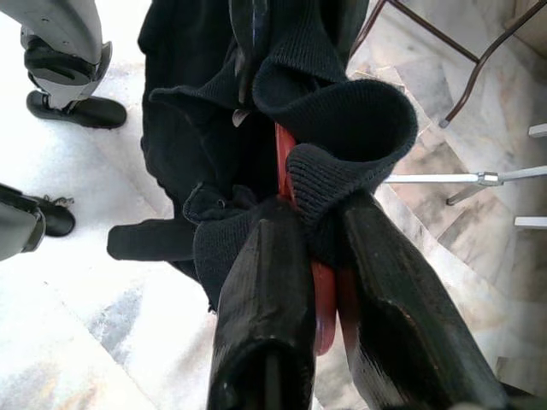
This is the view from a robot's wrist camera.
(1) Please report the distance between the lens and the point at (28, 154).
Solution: About 691 mm.
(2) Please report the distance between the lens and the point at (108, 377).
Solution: About 738 mm.
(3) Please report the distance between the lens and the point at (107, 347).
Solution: About 736 mm.
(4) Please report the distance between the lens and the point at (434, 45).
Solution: About 1128 mm.
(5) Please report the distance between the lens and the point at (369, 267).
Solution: About 60 mm.
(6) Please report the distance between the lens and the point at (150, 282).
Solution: About 812 mm.
